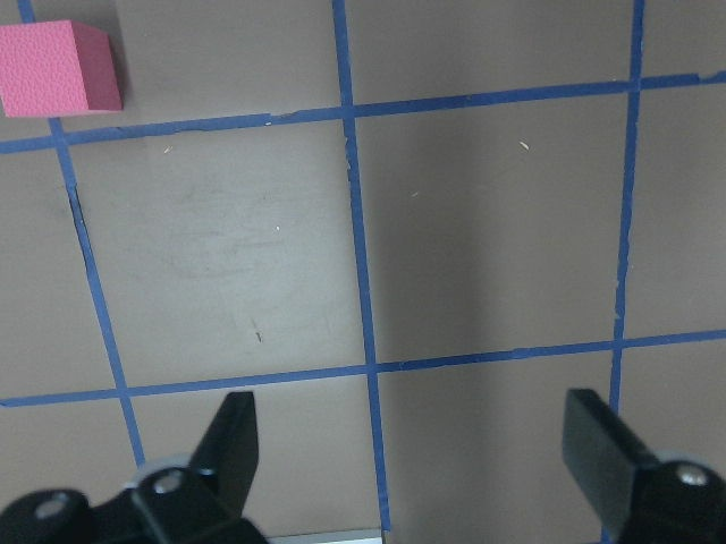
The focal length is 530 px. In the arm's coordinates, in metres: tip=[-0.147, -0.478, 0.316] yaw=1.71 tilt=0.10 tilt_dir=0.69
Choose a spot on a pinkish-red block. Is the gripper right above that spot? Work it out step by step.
Pinkish-red block: pixel (57, 65)
Going straight down, the gripper lands at: (374, 211)
Gap right in the picture ≈ -0.220 m
Gap up in the picture ≈ 0.119 m
Picture right, in the arm's axes = (cos(yaw), sin(yaw)) = (cos(1.71), sin(1.71)) = (-0.139, 0.990)
Picture up, in the arm's axes = (-sin(yaw), cos(yaw)) = (-0.990, -0.139)
Move = gap right × picture right + gap up × picture up = -0.220 × (-0.139, 0.990) + 0.119 × (-0.990, -0.139) = (-0.087, -0.234) m
Goal = tip + move = (-0.147, -0.478) + (-0.087, -0.234) = (-0.234, -0.712) m
Distance to move = √((-0.087)² + (-0.234)²) = 0.250 m
Lined up (within 0.02 m)? 0.250 ≥ 0.02, so no
